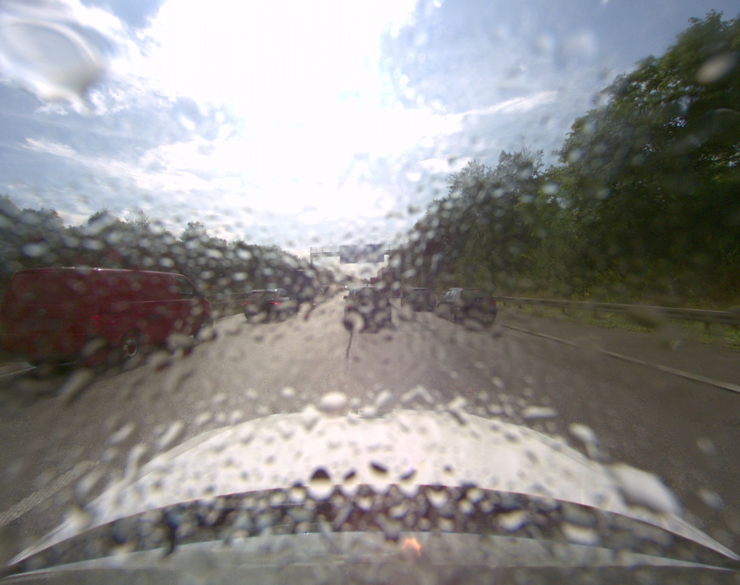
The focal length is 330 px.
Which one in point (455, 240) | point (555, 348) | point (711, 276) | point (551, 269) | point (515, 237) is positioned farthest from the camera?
point (455, 240)

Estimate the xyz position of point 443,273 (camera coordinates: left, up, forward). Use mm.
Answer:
(-12294, 3240, 56321)

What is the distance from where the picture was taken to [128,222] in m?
73.5

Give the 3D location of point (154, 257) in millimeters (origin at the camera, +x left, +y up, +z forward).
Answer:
(46202, 7528, 69276)

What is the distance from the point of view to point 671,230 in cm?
1664

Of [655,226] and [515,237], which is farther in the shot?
[515,237]

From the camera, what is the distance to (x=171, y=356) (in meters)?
7.22

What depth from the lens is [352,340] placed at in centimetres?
922

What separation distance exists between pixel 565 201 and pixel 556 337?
14.4 meters

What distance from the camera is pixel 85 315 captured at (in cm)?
561

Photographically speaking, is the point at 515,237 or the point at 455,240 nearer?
the point at 515,237

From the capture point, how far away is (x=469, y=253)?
1997 inches

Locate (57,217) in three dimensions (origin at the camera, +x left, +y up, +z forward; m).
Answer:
(62.64, 14.70, 64.00)

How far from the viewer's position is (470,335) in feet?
32.3

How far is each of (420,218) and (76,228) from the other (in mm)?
76275

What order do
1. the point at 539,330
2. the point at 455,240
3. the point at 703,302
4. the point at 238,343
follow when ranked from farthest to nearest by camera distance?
the point at 455,240
the point at 703,302
the point at 539,330
the point at 238,343

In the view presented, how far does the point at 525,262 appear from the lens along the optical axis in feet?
91.0

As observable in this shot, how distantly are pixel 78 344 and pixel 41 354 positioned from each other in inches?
25.5

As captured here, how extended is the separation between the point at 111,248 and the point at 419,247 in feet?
189

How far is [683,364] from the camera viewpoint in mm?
6193

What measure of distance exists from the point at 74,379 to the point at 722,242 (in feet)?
70.4

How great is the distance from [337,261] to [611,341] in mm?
52605

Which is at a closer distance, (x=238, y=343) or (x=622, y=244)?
(x=238, y=343)
